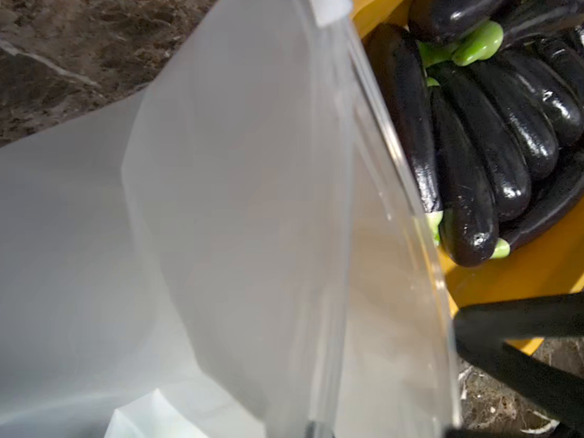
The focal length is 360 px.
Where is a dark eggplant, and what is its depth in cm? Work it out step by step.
Pixel: (487, 131)
Edges: (451, 63), (522, 212)
Apparent span = sqrt((522 - 451)**2 + (212 - 63)**2) = 165 px
Physical span ~ 13.0 cm
Depth = focal length * physical span / apparent span = 360 * 13.0 / 165 = 28.4 cm
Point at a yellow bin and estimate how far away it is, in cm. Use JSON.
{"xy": [554, 264], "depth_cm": 29.9}
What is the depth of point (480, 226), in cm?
27.6
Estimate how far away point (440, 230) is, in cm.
29.4
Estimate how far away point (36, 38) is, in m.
0.20
